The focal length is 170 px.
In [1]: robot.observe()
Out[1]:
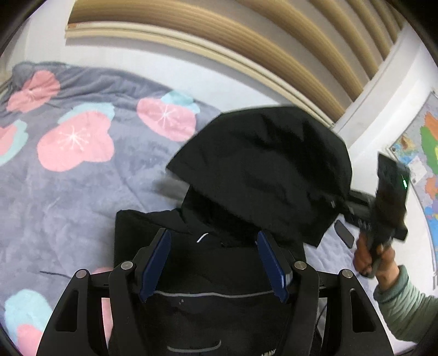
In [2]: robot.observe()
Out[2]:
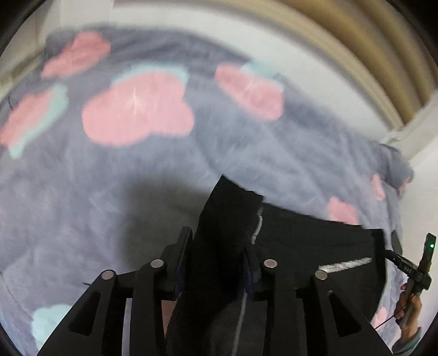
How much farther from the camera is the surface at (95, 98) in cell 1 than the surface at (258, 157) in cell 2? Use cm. 8.2 cm
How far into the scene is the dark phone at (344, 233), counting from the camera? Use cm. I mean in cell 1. 64.4 cm
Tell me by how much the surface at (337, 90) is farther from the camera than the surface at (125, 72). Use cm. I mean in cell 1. 14.1 cm
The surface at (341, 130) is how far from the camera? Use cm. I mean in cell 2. 50.2 cm
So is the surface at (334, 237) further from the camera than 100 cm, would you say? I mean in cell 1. No
